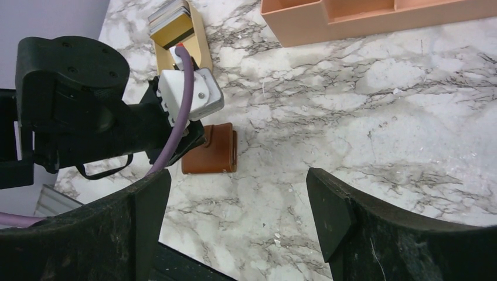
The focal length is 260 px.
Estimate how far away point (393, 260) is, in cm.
6.3
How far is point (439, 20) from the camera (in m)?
0.313
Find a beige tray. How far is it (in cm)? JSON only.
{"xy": [306, 21], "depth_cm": 34.9}
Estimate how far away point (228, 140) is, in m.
0.411
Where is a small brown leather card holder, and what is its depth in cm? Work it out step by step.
Location: (211, 158)
Opposite edges: (209, 125), (209, 172)
Size in the image = 172 - 125 = 47 px
Physical size ≈ 7.9 cm
Distance = focal length × physical size / size in the image = 260 × 7.9 / 47 = 43.7 cm
